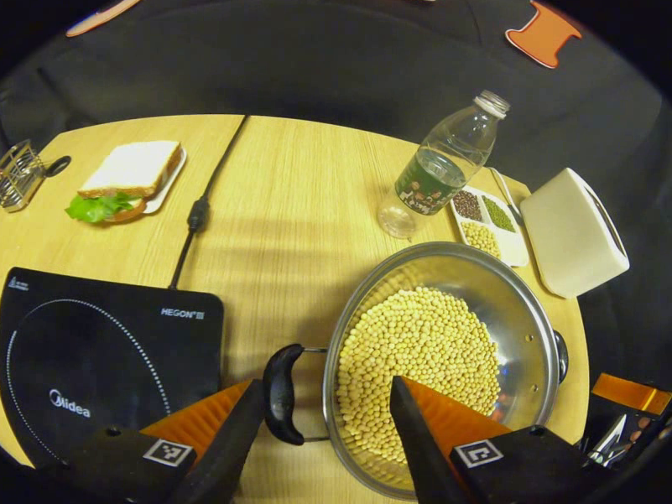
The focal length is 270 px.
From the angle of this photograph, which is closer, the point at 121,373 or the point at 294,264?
the point at 121,373

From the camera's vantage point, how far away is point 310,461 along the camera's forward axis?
0.553 ft

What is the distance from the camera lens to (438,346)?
0.256 meters

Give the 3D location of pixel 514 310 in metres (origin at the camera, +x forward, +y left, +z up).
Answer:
(0.258, -0.212, -0.073)

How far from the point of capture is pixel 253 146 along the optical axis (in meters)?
0.375

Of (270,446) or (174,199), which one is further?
(174,199)

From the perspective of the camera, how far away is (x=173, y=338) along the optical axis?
0.536 feet

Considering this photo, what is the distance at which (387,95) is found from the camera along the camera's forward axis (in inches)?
16.51

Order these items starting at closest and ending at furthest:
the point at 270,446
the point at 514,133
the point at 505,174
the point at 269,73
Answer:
the point at 270,446
the point at 269,73
the point at 514,133
the point at 505,174

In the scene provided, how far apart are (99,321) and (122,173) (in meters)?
0.208

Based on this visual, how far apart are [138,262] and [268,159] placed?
0.240 metres

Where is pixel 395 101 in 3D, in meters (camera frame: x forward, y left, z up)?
(0.432, -0.116, 0.330)

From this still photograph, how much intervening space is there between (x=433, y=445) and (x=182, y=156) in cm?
42.6

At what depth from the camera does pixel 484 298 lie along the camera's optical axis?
27.7 cm

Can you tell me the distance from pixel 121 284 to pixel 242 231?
149mm

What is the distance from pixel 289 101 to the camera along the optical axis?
17.09 inches

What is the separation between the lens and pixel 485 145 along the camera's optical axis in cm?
20.1
